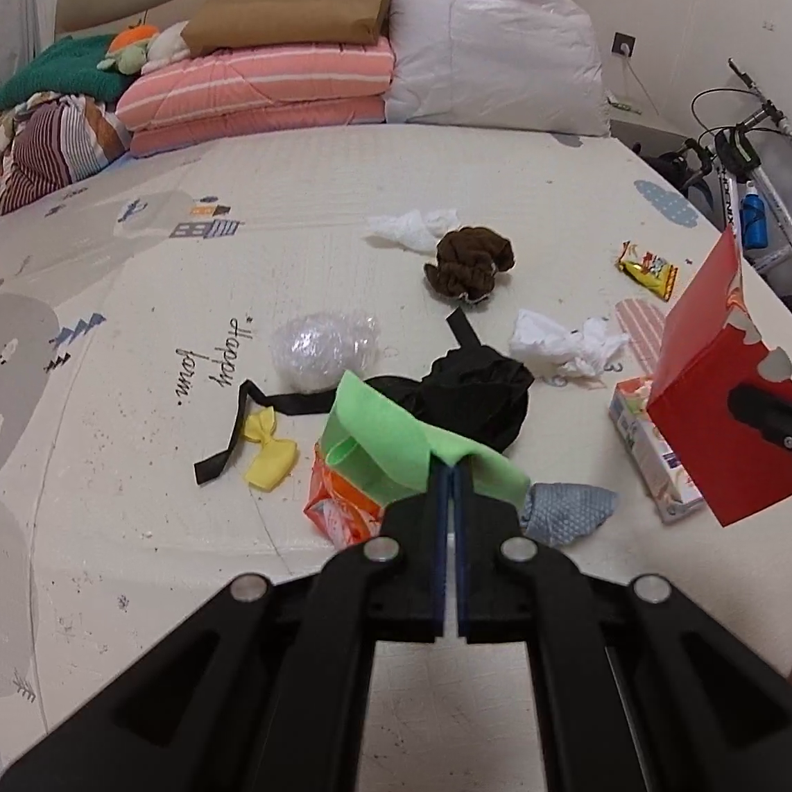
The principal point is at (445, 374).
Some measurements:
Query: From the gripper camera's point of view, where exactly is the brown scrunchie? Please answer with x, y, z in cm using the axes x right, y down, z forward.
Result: (2.1, -9.2, 40.3)
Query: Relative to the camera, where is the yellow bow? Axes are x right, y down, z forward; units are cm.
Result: (-13.5, 7.2, 29.5)
